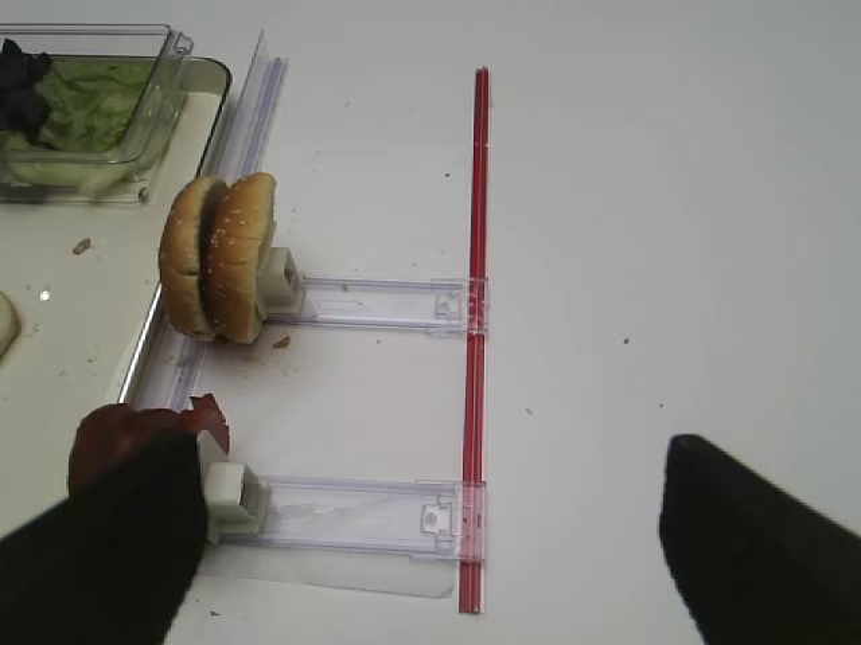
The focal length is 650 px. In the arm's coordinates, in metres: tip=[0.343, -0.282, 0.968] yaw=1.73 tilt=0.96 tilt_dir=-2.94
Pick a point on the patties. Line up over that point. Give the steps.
Patties: at (123, 433)
Spot straight below the gripper: (456, 638)
Error right in the image ≈ -0.143 m
Error up in the image ≈ 0.074 m
Image right, in the arm's axes = (cos(yaw), sin(yaw)) = (cos(1.73), sin(1.73)) = (-0.159, 0.987)
Image up, in the arm's axes = (-sin(yaw), cos(yaw)) = (-0.987, -0.159)
Move = error right × image right + error up × image up = -0.143 × (-0.159, 0.987) + 0.074 × (-0.987, -0.159) = (-0.050, -0.153) m
New position = tip + move = (0.343, -0.282) + (-0.050, -0.153) = (0.293, -0.435) m
Length of the move = √((-0.050)² + (-0.153)²) = 0.161 m
Lined up to begin with (within 0.02 m)? 0.161 ≥ 0.02, so no
